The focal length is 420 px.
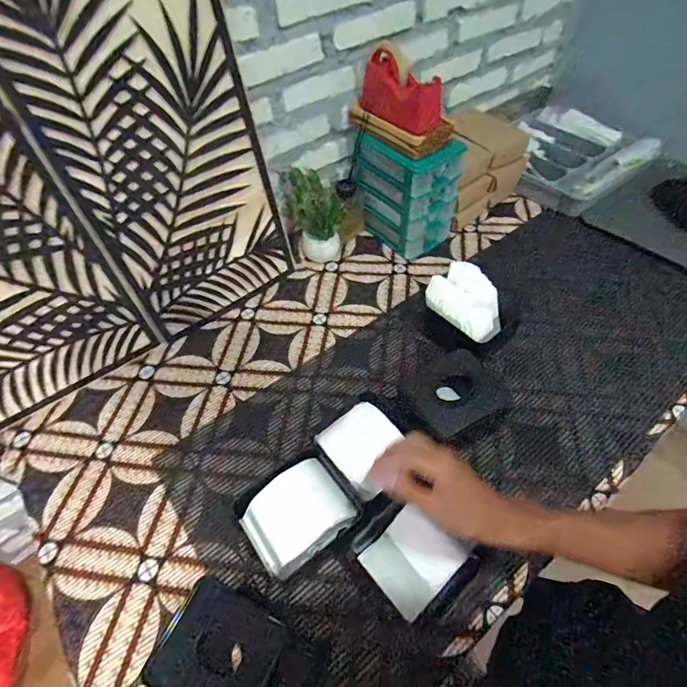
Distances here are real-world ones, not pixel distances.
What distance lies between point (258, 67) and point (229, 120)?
101 mm

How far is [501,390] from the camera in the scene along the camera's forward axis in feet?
2.234

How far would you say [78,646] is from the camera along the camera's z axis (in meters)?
0.507

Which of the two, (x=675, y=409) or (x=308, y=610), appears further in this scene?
(x=675, y=409)

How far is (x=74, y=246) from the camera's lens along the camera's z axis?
61.9cm

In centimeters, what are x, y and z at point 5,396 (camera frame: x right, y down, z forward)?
(-55.3, 8.6, 68.1)

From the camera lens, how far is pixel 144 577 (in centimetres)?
55.0

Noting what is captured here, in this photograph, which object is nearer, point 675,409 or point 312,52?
point 675,409

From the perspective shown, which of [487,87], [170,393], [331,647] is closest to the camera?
[331,647]

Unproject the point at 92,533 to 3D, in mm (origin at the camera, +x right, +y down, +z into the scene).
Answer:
(-355, 268, 589)

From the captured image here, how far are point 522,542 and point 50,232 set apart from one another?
707mm

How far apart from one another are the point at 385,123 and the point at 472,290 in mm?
374

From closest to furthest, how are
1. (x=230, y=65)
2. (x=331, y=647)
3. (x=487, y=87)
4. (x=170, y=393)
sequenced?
(x=331, y=647)
(x=230, y=65)
(x=170, y=393)
(x=487, y=87)

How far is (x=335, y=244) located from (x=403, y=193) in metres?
0.174

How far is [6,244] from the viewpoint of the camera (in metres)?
0.571

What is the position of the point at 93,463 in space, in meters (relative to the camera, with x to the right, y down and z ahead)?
(-0.395, 0.190, 0.657)

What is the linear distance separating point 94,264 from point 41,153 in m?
0.164

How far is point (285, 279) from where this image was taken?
0.936m

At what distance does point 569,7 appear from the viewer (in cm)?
110.9

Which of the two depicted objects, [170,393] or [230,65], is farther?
[170,393]

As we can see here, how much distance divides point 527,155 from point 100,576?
4.059ft

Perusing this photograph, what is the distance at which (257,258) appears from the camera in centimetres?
84.2

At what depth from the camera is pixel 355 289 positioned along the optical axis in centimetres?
87.3
